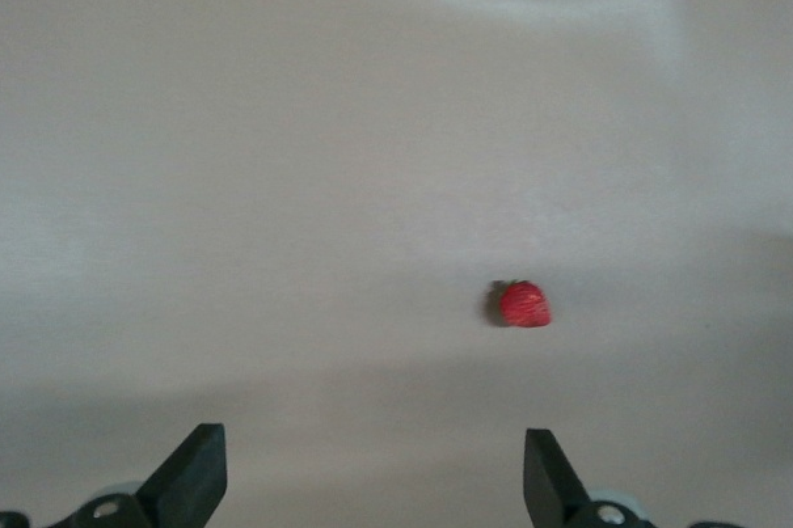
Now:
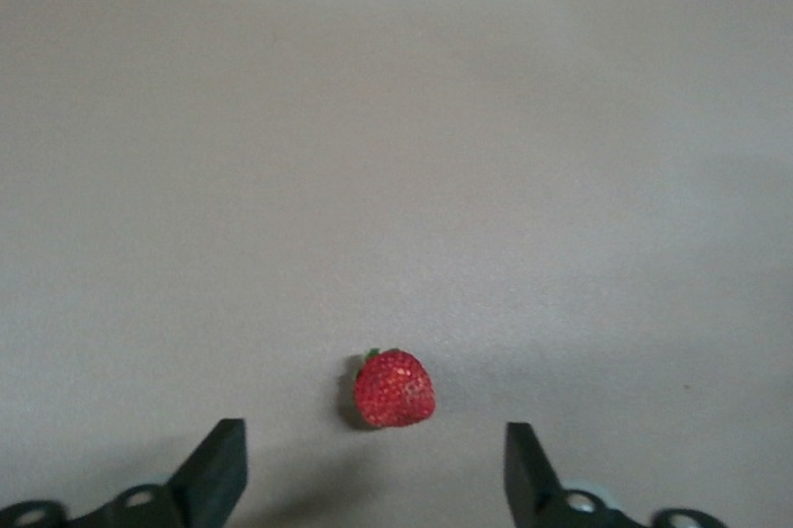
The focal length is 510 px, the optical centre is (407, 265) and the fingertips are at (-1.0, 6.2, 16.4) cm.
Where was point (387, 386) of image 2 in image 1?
[523, 304]
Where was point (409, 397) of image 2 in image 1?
[536, 313]
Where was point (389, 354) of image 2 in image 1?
[524, 284]
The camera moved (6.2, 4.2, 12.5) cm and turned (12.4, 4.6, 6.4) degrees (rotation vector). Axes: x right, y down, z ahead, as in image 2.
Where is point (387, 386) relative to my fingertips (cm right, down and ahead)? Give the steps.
Same point in image 1: (523, 304)
Lens distortion: small
With the camera's turn undone = (523, 304) rotated by (-12.4, -4.6, -6.4) degrees = (494, 406)
Shift in x = 494 - 387 = 107 px
Pixels from centre = 494 - 407 = 87 px
Depth = (focal length × move right - pixels from centre × move ahead) / shift = (510 × 6.2 - 87 × 12.5) / 107 = (3162 - 1087.5) / 107 = 2074.5 / 107 = 19.4 cm
Right of the camera = (x - centre x) × depth / focal length = (387 - 407) × 19.4 / 510 = -0.8 cm
Down from the camera = (y - centre y) × depth / focal length = (386 - 265) × 19.4 / 510 = 4.6 cm
Offset = (right, down, depth) - fingertips = (-0.8, 4.6, 19.4) - (-1.0, 6.2, 16.4) = (0.2, -1.6, 3.0) cm
Between the fingers? no
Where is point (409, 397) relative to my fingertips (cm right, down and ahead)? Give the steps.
Same point in image 1: (536, 313)
Lens distortion: small
With the camera's turn undone = (536, 313) rotated by (-12.4, -4.6, -6.4) degrees = (508, 413)
Shift in x = 508 - 409 = 99 px
Pixels from centre = 508 - 407 = 101 px
Depth = (focal length × move right - pixels from centre × move ahead) / shift = (510 × 6.2 - 101 × 12.5) / 99 = (3162 - 1262.5) / 99 = 1899.5 / 99 = 19.2 cm
Right of the camera = (x - centre x) × depth / focal length = (409 - 407) × 19.2 / 510 = 0.1 cm
Down from the camera = (y - centre y) × depth / focal length = (397 - 265) × 19.2 / 510 = 5.0 cm
Offset = (right, down, depth) - fingertips = (0.1, 5.0, 19.2) - (-1.0, 6.2, 16.4) = (1.1, -1.2, 2.8) cm
Between the fingers? no
